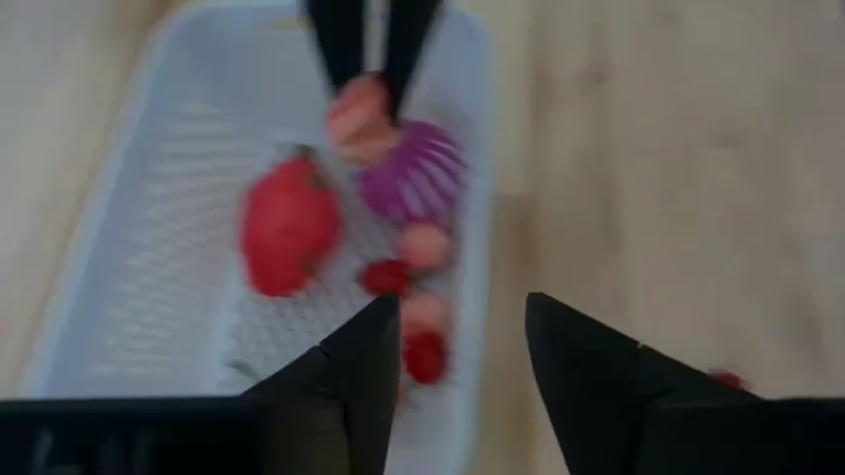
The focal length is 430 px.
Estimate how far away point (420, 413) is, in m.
0.228
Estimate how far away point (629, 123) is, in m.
0.283
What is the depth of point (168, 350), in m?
0.217
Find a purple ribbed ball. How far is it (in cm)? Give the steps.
Position in the image: (415, 172)
Edge pixels: (405, 224), (417, 122)
Size in pixels = sqrt((417 - 405)^2 + (224 - 122)^2) = 103 px
Actual size ≈ 5.4 cm
Distance = focal length * actual size / size in pixels = 430 * 5.4 / 103 = 22.5 cm
